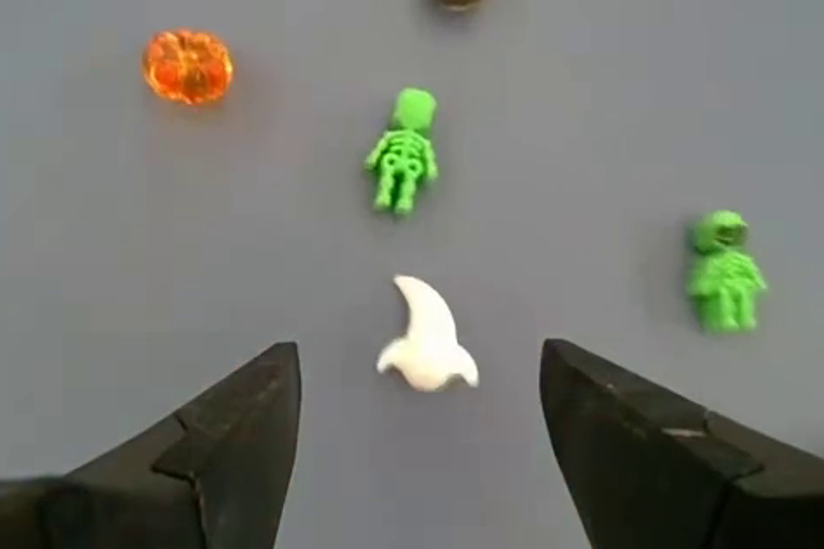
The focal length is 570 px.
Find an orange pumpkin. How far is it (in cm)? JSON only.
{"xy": [190, 66], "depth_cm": 14.9}
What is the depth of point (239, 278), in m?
0.156
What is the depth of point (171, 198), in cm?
15.7
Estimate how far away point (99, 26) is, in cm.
16.0
